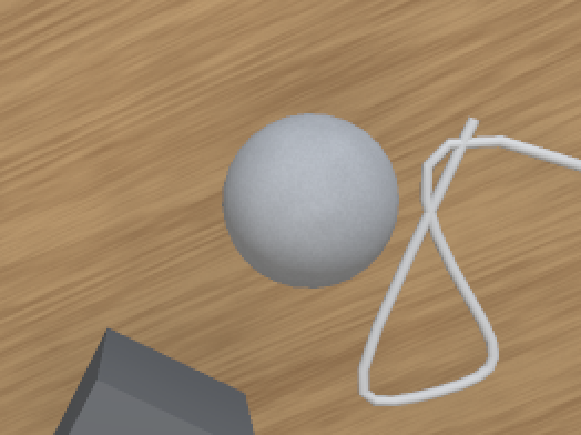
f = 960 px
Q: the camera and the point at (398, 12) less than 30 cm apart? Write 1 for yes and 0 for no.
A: 1
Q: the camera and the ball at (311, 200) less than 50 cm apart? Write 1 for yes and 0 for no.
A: 1
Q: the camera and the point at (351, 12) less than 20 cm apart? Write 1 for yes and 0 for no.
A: 0
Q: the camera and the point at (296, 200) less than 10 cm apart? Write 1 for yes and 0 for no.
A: 0
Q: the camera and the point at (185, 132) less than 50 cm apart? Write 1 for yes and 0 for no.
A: 1
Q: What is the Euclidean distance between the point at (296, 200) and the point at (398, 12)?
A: 2.6 in
